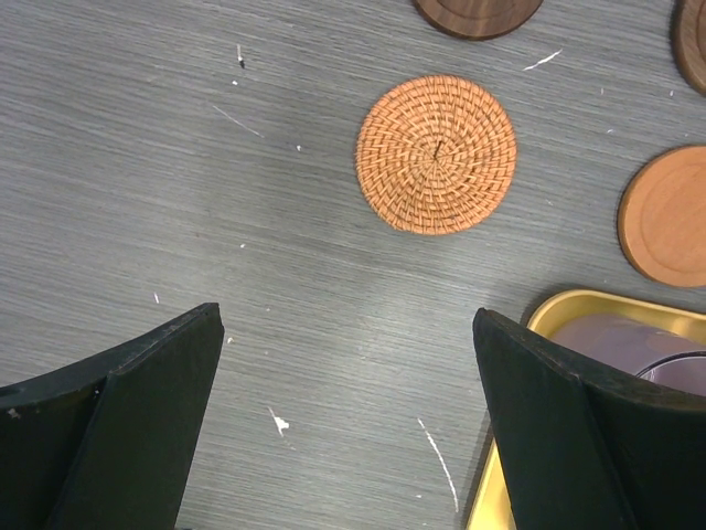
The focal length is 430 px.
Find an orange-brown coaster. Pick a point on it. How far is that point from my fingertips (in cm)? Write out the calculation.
Where the fingertips would meet: pixel (346, 316), depth ≈ 14.9 cm
Orange-brown coaster: pixel (663, 209), depth ≈ 27.0 cm
Forward = object depth − fingertip depth = 27.0 − 14.9 = 12.1 cm
Right of the fingertips ≈ 19.8 cm
Down from the fingertips ≈ -5.3 cm
Straight-line distance = √(forward² + right² + down²) = √(12.1² + 19.8² + (-5.3)²) = 23.8 cm
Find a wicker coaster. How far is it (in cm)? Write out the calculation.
Position in the image: (437, 148)
Edge pixels: (356, 155), (516, 155)
Size in pixels = 516 − 356 = 160 px
True size ≈ 9.9 cm
Depth = focal length × true size ÷ size in pixels = 430 × 9.9 ÷ 160 = 26.6 cm
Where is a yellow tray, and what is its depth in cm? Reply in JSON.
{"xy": [491, 513], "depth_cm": 30.9}
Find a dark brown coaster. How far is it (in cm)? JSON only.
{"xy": [467, 19], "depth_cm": 25.4}
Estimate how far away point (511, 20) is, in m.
0.253
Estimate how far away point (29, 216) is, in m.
0.281
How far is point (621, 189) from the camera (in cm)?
27.4
